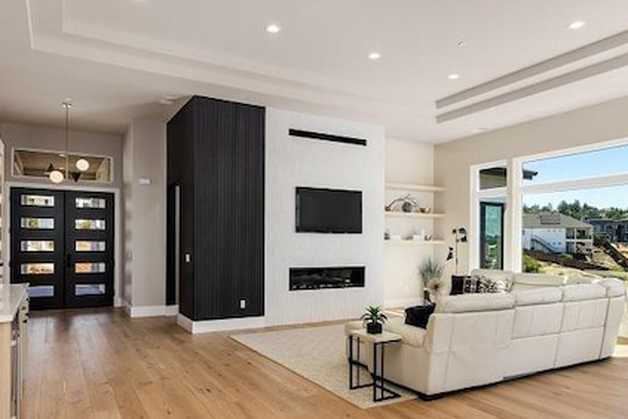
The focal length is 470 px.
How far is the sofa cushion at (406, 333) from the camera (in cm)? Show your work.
Opposite edges: (385, 323), (425, 341)
Physical size ≈ 37.9 cm
Size in pixels = √((425 - 385)² + (341 - 323)²) = 44 px
Depth = focal length × physical size / size in pixels = 470 × 37.9 / 44 = 404.8 cm
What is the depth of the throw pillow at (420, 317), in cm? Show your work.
Opposite edges: (404, 311), (434, 311)
Physical size ≈ 27.3 cm
Size in pixels = 434 - 404 = 30 px
Depth = focal length × physical size / size in pixels = 470 × 27.3 / 30 = 427.7 cm
